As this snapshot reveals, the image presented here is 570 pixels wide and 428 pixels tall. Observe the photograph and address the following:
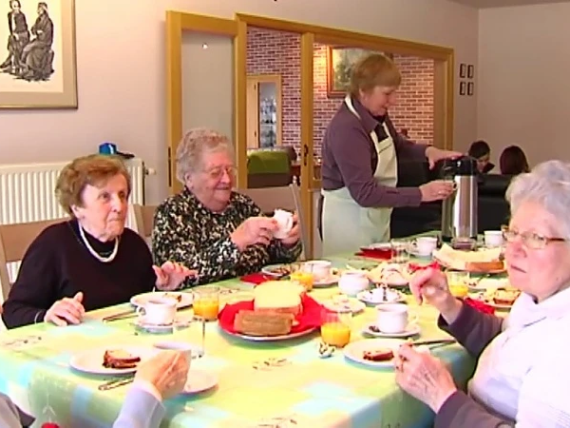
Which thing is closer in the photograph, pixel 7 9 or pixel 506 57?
pixel 7 9

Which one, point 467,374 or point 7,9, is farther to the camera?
point 7,9

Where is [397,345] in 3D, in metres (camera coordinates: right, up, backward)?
(0.26, -0.30, -1.88)

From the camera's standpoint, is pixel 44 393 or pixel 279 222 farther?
pixel 279 222

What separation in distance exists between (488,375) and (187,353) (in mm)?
615

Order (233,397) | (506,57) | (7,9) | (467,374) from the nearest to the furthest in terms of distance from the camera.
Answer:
(233,397) → (467,374) → (7,9) → (506,57)

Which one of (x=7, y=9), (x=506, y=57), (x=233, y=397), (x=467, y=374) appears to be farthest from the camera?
(x=506, y=57)

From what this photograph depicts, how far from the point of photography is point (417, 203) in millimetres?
3480

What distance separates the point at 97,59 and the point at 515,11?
5.54 m

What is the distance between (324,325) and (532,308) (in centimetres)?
51

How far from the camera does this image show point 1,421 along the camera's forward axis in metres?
1.23

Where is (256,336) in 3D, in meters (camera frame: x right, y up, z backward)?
(-0.07, -0.29, -1.92)

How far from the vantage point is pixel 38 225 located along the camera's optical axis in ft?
8.88

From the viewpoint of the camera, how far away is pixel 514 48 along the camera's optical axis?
8.68m

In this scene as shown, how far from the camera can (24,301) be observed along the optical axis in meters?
2.30

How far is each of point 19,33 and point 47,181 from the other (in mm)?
755

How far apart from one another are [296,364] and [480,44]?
25.3ft

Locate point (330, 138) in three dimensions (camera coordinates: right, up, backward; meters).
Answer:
(0.20, 0.33, -3.59)

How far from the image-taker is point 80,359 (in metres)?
1.75

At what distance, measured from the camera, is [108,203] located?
7.93 ft

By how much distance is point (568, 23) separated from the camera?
834 centimetres

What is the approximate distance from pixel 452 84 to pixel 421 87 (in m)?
0.68

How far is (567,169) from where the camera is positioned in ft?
5.42
